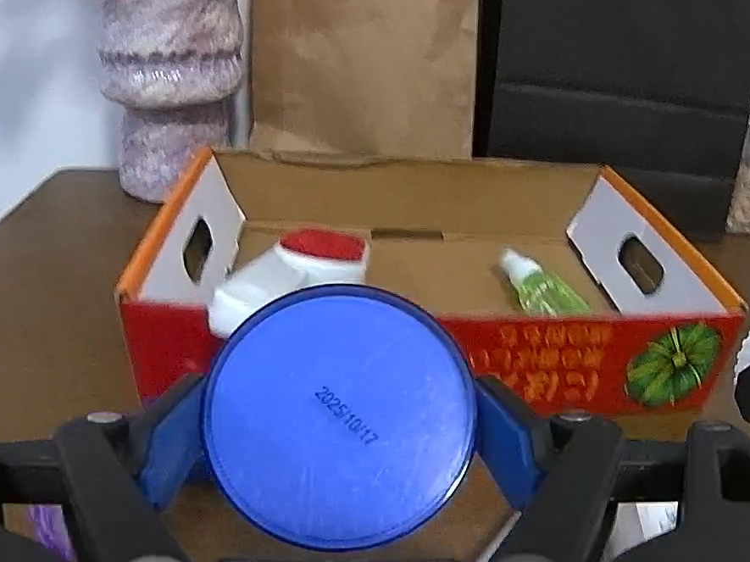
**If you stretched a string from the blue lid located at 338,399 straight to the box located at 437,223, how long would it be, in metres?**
roughly 0.385 m

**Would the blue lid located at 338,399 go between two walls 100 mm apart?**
yes

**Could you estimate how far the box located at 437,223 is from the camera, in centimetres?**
roughly 51.2 cm

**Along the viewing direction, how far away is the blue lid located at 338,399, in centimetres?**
roughly 13.8 cm

